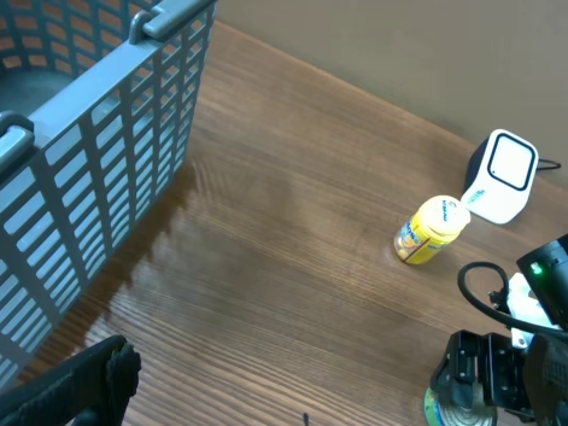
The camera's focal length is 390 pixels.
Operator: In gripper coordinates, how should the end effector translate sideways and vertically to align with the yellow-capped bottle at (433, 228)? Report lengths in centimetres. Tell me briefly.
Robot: You'd move 12.1 cm right and 14.3 cm down.
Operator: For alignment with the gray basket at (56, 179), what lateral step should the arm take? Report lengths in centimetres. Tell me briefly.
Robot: Approximately 16.1 cm left.
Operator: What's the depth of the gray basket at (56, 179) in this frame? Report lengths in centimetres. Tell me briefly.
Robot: It's 22.7 cm away.
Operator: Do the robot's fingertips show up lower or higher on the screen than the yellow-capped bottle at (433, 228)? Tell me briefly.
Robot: The robot's fingertips are lower in the image.
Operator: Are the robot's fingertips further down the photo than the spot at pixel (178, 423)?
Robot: No.
